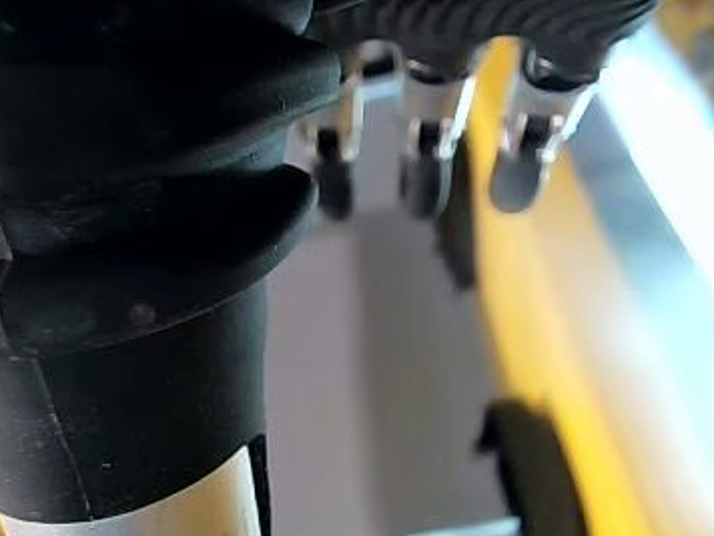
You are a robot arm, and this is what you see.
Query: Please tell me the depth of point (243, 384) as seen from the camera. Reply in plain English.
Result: The camera sees point (243, 384) at a depth of 7.1 cm.
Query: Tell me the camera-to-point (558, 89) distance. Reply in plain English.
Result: Point (558, 89) is at a depth of 13.7 cm.
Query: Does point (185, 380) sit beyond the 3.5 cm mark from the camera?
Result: yes
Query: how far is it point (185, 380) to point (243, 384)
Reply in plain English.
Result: A straight line from point (185, 380) to point (243, 384) would be 0.8 cm long.
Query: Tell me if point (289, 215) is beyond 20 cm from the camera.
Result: no
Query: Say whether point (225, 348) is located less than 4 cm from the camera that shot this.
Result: no
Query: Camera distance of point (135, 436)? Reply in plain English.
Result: From where the picture was taken, point (135, 436) is about 6.4 cm away.
